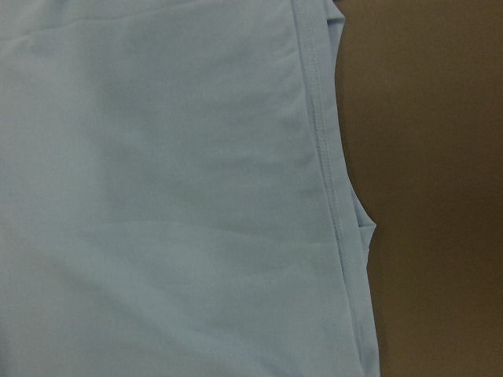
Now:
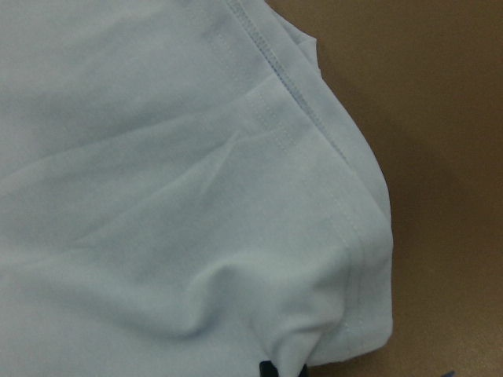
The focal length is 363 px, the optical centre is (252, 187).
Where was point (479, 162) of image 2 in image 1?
out of view
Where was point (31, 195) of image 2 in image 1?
[158, 267]
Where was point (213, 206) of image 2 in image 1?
[274, 333]
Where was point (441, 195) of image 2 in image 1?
out of view
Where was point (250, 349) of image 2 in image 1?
out of view
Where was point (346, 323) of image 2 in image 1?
out of view
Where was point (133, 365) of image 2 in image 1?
out of view
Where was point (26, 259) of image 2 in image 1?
[140, 308]
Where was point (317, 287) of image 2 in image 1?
out of view
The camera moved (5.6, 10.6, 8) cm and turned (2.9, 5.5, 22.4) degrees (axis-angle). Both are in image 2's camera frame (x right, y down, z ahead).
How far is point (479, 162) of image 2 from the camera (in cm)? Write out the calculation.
Match in image 1: out of view, so can't triangulate
Depth ≈ 19.1 cm
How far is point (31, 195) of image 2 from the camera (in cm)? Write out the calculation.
Match in image 1: (158, 267)
Lens distortion: small
With the camera's turn undone = (158, 267) rotated by (-2.9, -5.5, -22.4) degrees = (162, 326)
Shift in x = 162 - 31 = 131 px
Pixels from centre = 162 - 252 = -90 px
Depth = (focal length × move right - pixels from centre × move ahead) / shift = (363 × 5.6 - (-90) × 8) / 131 = (2032.8 - (-720)) / 131 = 2752.8 / 131 = 21.0 cm
